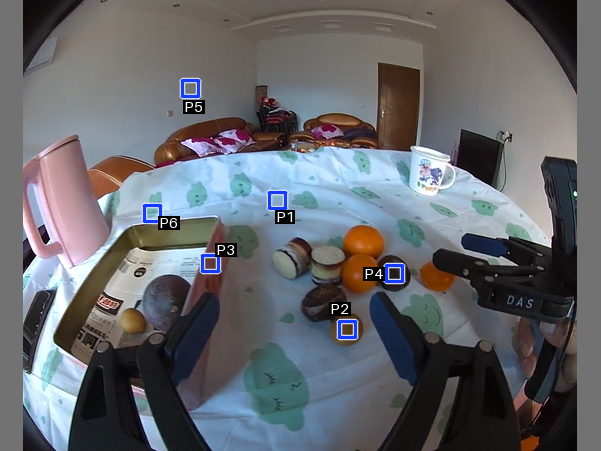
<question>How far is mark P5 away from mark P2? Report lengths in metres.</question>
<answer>3.517</answer>
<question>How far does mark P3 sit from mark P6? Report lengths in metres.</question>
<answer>0.268</answer>
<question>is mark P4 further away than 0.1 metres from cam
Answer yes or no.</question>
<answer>yes</answer>
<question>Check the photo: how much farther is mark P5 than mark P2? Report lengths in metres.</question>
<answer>2.162</answer>
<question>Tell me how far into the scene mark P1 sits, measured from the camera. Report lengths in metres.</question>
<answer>0.377</answer>
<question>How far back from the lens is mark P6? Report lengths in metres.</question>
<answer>0.347</answer>
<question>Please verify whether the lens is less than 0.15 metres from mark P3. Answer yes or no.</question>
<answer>no</answer>
